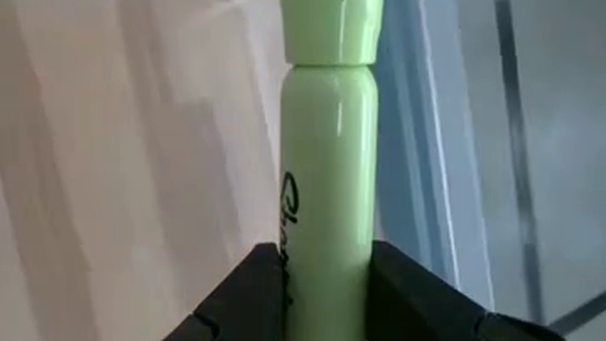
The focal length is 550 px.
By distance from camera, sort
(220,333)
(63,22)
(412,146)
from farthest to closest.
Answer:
(412,146)
(63,22)
(220,333)

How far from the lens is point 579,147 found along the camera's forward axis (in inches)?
62.93

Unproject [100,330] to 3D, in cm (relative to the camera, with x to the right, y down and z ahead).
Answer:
(-6.4, 5.0, 16.8)

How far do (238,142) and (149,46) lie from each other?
45 mm

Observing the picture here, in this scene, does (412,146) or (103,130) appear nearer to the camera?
(103,130)

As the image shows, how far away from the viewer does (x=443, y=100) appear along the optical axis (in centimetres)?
23.0

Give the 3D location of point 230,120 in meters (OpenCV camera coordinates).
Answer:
(-0.026, -0.017, 0.192)

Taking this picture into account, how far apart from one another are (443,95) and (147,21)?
12.3 centimetres

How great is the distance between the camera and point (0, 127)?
5.92 inches

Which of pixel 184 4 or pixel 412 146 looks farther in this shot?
pixel 412 146

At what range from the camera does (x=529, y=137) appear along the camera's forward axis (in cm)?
145.0

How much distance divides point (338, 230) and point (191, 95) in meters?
0.111

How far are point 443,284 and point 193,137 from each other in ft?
0.388

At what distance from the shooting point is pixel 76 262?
0.536 feet

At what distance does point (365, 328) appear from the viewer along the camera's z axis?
0.093m

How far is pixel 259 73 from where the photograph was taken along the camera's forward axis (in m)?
0.197

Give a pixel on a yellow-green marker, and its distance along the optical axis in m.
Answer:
(326, 120), 0.084 m

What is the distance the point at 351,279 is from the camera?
0.089m
